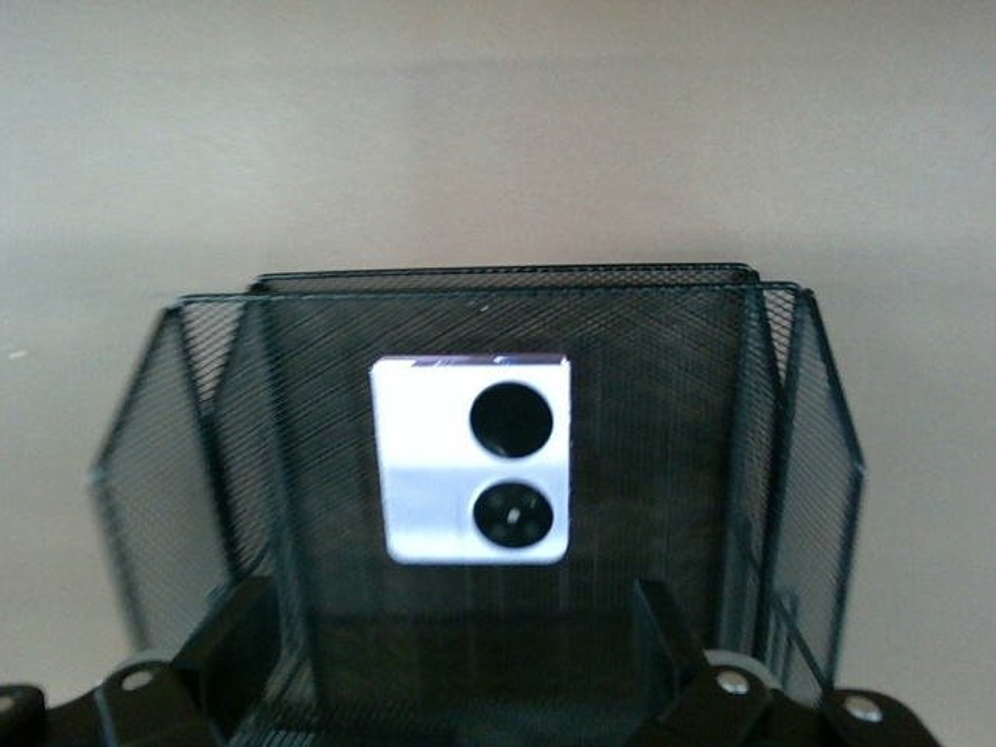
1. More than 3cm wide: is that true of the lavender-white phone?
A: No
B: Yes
B
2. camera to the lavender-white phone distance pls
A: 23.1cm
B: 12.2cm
A
